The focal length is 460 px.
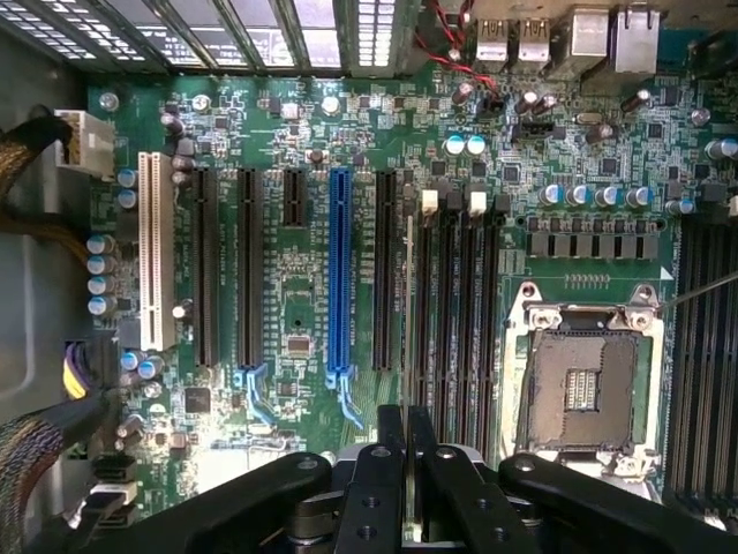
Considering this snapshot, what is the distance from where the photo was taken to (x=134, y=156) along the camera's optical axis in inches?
8.05

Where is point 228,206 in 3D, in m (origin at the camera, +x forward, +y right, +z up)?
(0.208, -0.064, 0.035)

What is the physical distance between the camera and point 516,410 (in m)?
0.21

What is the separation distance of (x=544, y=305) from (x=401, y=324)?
6.7cm

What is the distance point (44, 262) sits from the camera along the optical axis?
0.19m

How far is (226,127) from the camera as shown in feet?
0.67

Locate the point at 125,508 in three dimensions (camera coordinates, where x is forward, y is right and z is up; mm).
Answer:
(212, -115, -107)

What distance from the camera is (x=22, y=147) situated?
141 millimetres

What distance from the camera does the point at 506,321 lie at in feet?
0.69

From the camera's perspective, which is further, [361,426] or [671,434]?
[671,434]

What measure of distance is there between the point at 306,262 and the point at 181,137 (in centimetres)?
8.0

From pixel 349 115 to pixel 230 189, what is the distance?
0.210ft

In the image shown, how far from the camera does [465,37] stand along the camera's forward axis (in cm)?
19.4

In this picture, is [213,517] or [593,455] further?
[593,455]

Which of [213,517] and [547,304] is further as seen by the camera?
[547,304]

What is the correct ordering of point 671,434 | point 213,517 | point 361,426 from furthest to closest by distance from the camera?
point 671,434 → point 361,426 → point 213,517

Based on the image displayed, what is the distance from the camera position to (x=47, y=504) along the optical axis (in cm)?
19.8

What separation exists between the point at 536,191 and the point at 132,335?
0.20m

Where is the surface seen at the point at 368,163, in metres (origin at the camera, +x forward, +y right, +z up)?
(0.207, 0.000, 0.054)

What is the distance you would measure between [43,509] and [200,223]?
0.14 meters

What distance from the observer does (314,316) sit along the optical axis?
0.695 ft

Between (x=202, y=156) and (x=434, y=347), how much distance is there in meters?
0.14

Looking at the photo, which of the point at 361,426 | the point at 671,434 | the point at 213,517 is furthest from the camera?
the point at 671,434
